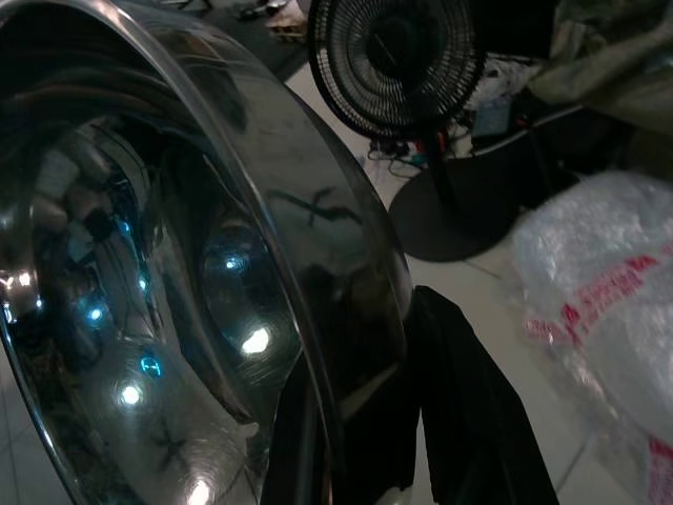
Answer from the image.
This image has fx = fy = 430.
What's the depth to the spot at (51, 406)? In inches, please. The camera is 6.8 in from the spot at (51, 406).
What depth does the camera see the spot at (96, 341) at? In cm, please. About 17.7 cm.
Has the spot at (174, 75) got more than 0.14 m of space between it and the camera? No.
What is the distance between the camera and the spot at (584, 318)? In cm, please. The depth is 54.0 cm.
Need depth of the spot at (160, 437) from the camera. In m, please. It's about 0.166 m away.
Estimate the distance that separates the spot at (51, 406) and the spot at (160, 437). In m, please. Looks like 0.049 m.
